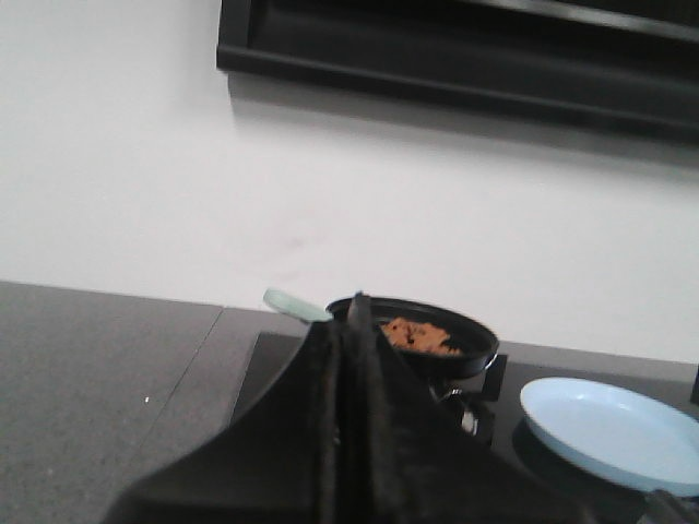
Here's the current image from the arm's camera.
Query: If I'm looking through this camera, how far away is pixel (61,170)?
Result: about 0.722 metres
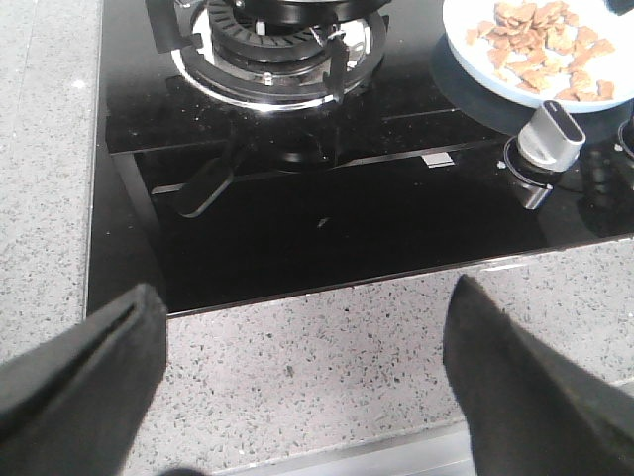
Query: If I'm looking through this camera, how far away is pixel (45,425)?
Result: about 0.065 metres
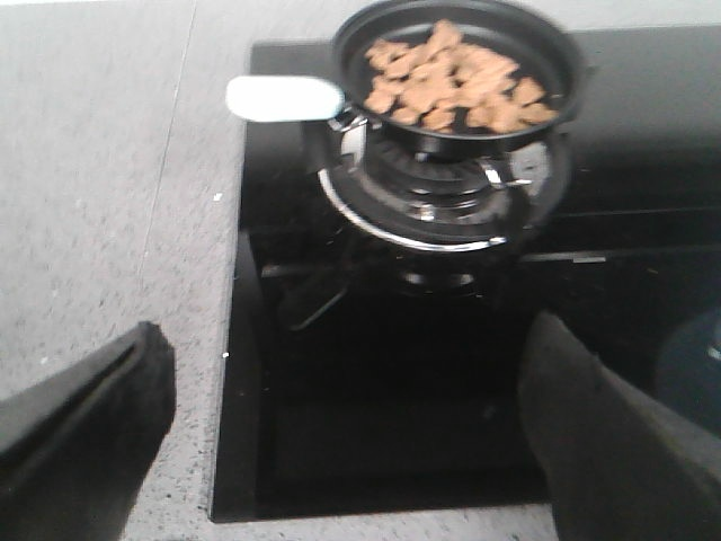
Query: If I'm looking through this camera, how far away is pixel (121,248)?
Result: about 0.376 metres
